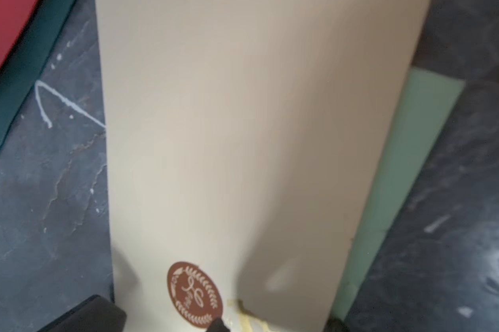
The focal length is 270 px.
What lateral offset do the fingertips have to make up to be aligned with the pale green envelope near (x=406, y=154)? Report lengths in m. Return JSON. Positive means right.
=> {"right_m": 0.033}
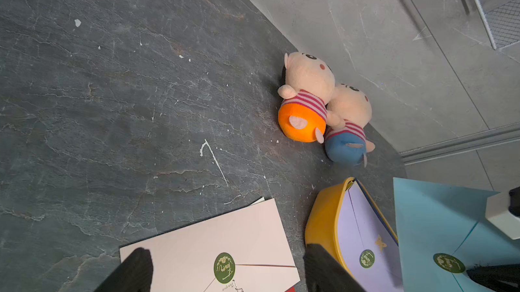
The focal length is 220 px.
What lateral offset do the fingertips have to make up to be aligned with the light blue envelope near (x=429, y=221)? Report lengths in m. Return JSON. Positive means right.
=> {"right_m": 0.274}
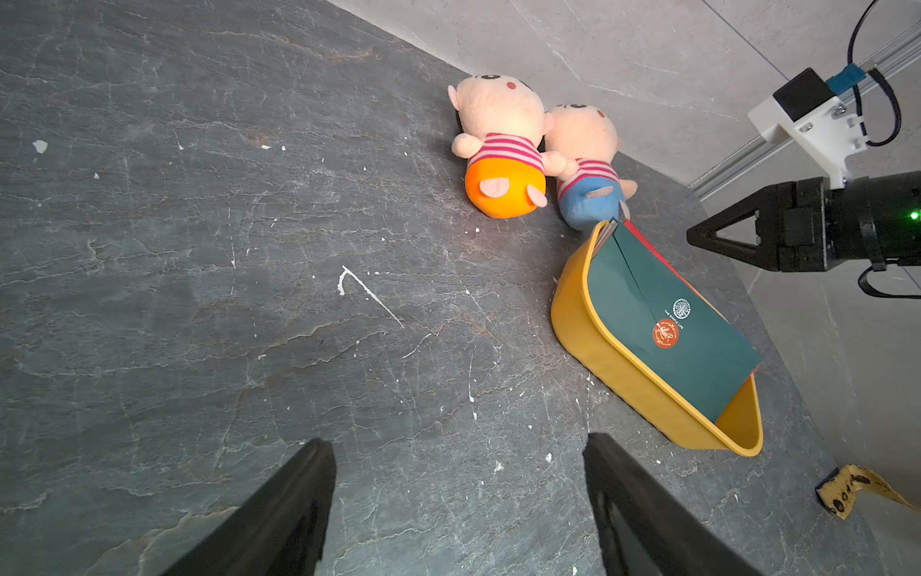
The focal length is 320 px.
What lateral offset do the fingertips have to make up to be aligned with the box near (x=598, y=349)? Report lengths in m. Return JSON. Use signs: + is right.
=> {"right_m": 0.132}
